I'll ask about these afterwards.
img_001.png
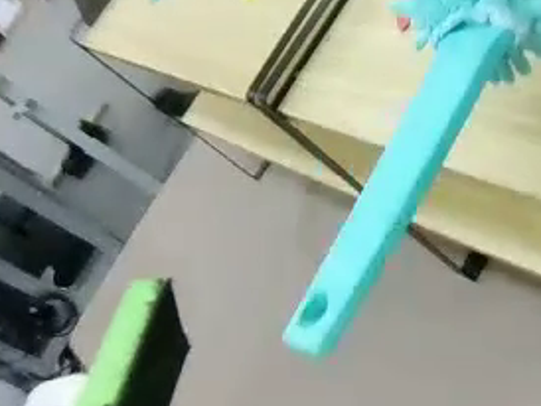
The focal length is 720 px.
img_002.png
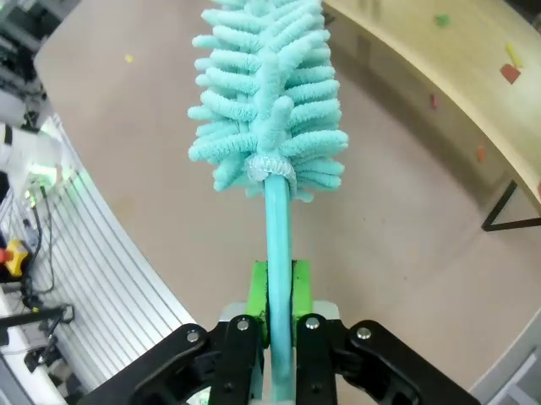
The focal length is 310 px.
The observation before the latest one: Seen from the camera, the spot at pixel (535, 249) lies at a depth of 0.53 m.
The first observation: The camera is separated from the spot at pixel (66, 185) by 3.32 m.
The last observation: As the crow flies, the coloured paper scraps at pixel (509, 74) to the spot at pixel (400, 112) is 0.18 m.
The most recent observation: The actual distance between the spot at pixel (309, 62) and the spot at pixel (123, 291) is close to 0.64 m.
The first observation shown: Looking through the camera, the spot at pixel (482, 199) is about 0.59 m away.
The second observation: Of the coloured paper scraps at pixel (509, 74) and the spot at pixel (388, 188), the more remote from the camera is the spot at pixel (388, 188).
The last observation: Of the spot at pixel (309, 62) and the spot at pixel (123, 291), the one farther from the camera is the spot at pixel (123, 291).
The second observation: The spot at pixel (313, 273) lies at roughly 0.40 m from the camera.
